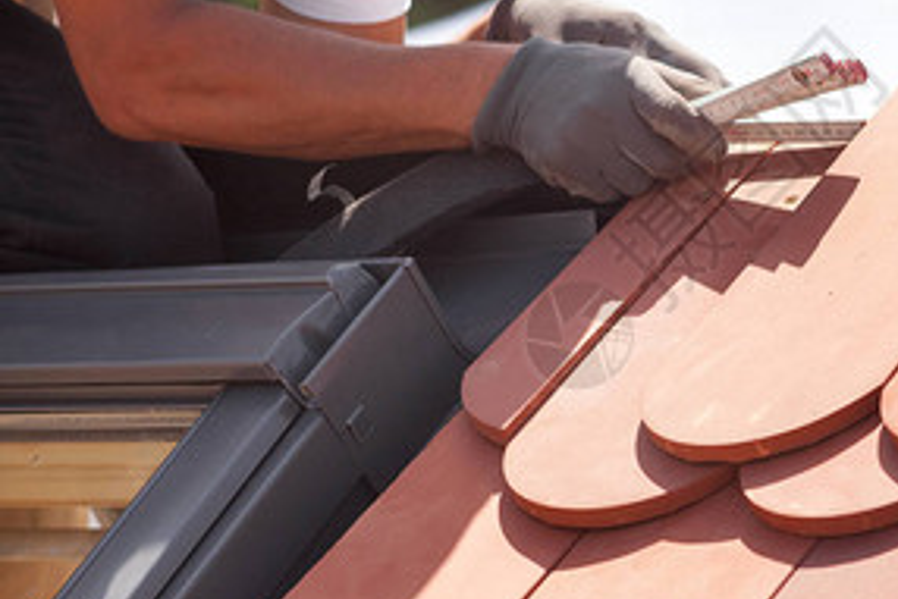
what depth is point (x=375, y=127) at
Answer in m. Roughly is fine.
That's 1.74m.
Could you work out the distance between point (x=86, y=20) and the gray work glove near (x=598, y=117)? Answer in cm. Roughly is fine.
It's about 34cm.
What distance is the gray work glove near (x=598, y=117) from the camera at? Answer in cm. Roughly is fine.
Its depth is about 168cm.
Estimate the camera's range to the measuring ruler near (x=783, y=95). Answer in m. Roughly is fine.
It's roughly 1.66m from the lens.
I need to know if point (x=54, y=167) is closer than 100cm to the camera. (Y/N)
N
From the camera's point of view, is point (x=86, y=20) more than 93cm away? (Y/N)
Y
